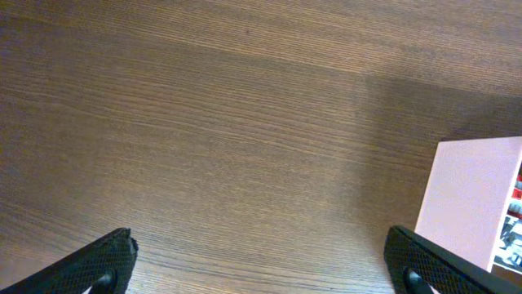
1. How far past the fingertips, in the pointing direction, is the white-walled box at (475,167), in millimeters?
Roughly 133mm ahead of the tips.
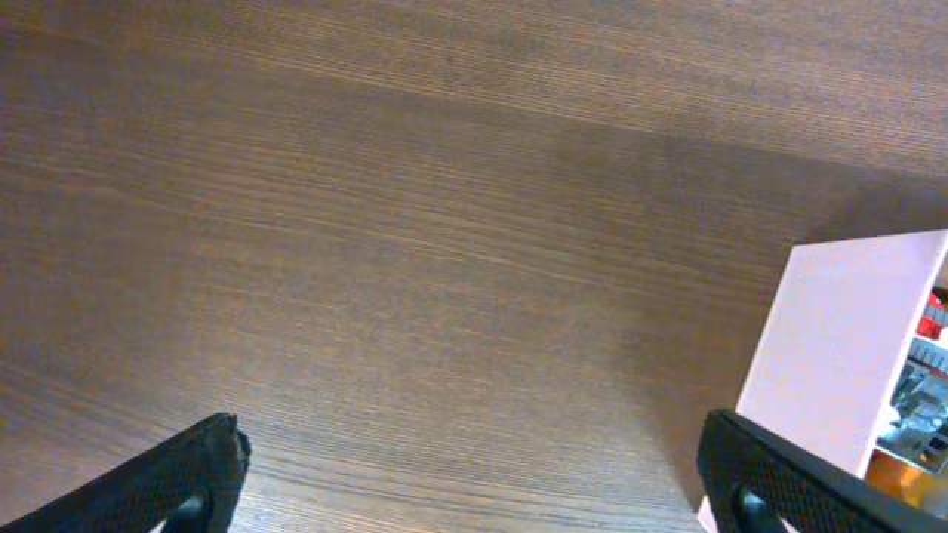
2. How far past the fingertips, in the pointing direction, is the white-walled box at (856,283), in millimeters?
Roughly 145mm ahead of the tips.
